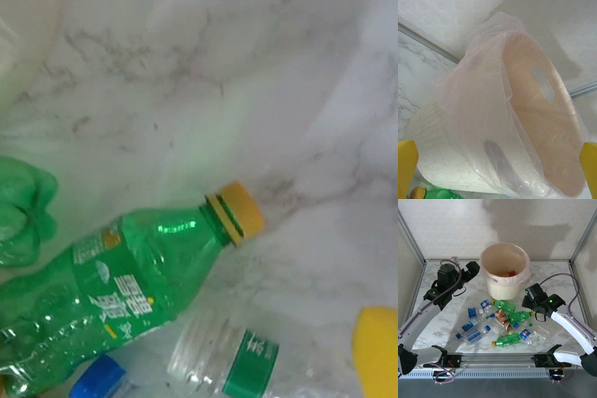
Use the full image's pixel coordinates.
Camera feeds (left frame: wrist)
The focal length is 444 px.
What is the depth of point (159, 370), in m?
0.261
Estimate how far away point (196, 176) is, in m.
0.269
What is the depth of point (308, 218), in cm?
25.8
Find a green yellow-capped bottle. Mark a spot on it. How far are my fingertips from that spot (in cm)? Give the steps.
Where the fingertips would meet: pixel (174, 328), depth ≈ 9.3 cm
Green yellow-capped bottle: pixel (116, 296), depth ≈ 21.1 cm
Ahead = object depth - fingertip depth = 21.1 - 9.3 = 11.8 cm
Right of the fingertips ≈ -2.7 cm
Down from the fingertips ≈ 3.0 cm
Straight-line distance = √(ahead² + right² + down²) = √(11.8² + (-2.7)² + 3.0²) = 12.5 cm
